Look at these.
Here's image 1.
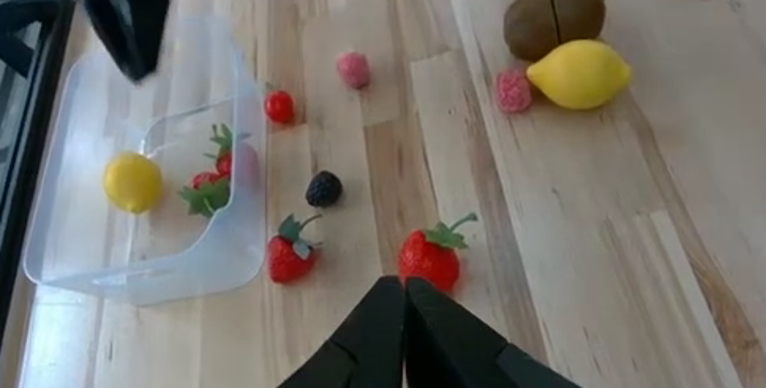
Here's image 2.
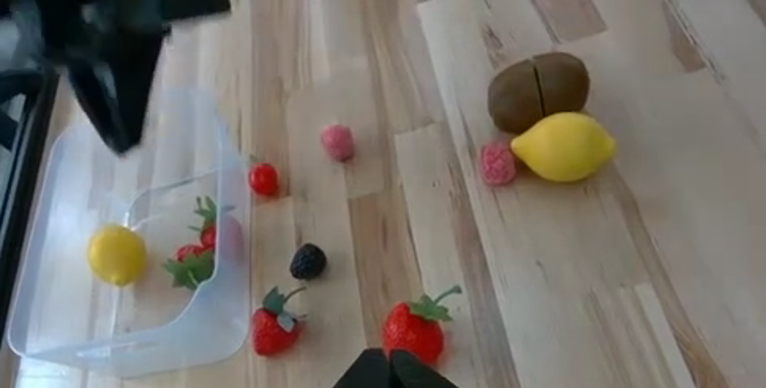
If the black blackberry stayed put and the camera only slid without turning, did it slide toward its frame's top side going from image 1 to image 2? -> Yes
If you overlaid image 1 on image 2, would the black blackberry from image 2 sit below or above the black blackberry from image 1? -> Below
